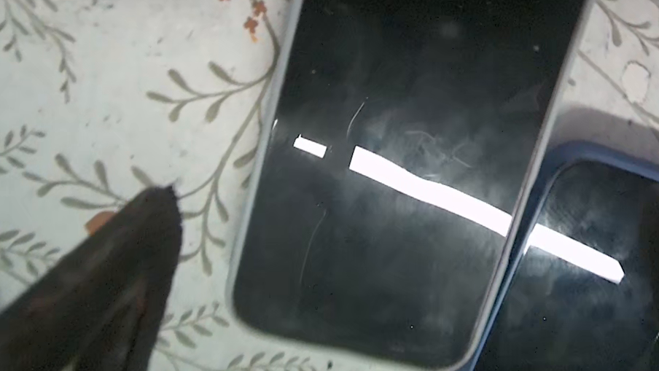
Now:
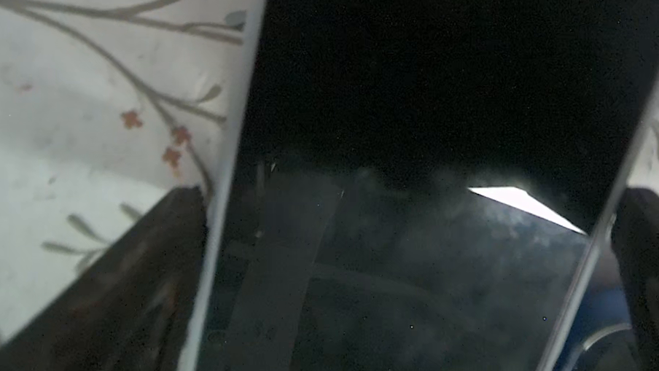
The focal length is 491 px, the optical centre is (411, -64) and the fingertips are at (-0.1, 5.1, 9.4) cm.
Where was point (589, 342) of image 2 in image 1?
[558, 177]
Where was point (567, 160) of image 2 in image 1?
[536, 24]
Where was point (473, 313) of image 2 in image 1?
[470, 145]
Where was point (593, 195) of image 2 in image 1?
[556, 49]
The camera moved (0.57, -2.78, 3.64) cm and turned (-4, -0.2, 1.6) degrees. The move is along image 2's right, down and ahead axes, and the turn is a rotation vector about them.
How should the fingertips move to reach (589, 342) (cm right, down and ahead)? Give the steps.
Match in image 1: (558, 177)
Lens distortion: small
With the camera's turn undone = (558, 177) rotated by (4, 0.2, -1.6) degrees = (561, 132)
Shift in y = 132 - 342 = -210 px
Pixels from centre = 132 - (-64) = 196 px
Depth = (focal length * move down - pixels from centre * move ahead) / shift = (491 * (-2.78) - 196 * 3.64) / (-210) = (-1364.98 - 713.44) / (-210) = -2078.42 / (-210) = 9.9 cm
Right of the camera ≈ 3.6 cm
Down from the camera ≈ 7.7 cm
From the fingertips = (right, down, depth) - fingertips = (3.6, 7.7, 9.9) - (-0.1, 5.1, 9.4) = (3.7, 2.6, 0.5) cm
Between the fingers? no
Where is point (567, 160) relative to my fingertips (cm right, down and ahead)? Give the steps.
Match in image 1: (536, 24)
Lens distortion: small
With the camera's turn undone = (536, 24) rotated by (4, 0.2, -1.6) degrees = (539, -14)
Shift in y = -14 - 160 = -174 px
Pixels from centre = -14 - (-64) = 50 px
Depth = (focal length * move down - pixels from centre * move ahead) / shift = (491 * (-2.78) - 50 * 3.64) / (-174) = (-1364.98 - 182) / (-174) = -1546.98 / (-174) = 8.9 cm
Right of the camera ≈ 2.8 cm
Down from the camera ≈ 3.8 cm
From the fingertips = (right, down, depth) - fingertips = (2.8, 3.8, 8.9) - (-0.1, 5.1, 9.4) = (2.9, -1.3, -0.5) cm
Between the fingers? maybe
